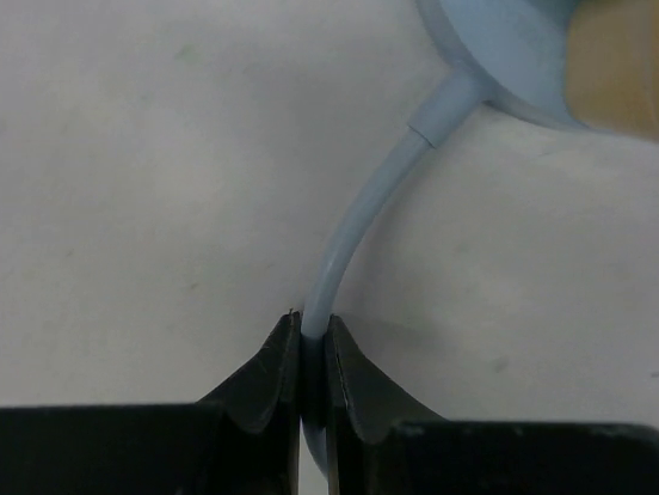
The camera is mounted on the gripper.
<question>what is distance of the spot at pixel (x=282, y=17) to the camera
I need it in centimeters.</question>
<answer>about 12.4 cm</answer>
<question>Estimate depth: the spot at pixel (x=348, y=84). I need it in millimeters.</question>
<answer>about 128 mm</answer>
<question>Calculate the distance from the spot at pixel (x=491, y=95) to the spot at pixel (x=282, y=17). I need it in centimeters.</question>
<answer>about 5.7 cm</answer>
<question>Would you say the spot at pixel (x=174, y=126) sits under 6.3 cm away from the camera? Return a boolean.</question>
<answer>false</answer>
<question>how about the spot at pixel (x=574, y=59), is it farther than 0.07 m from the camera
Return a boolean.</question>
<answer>true</answer>
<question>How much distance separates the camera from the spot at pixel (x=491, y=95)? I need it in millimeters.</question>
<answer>about 113 mm</answer>
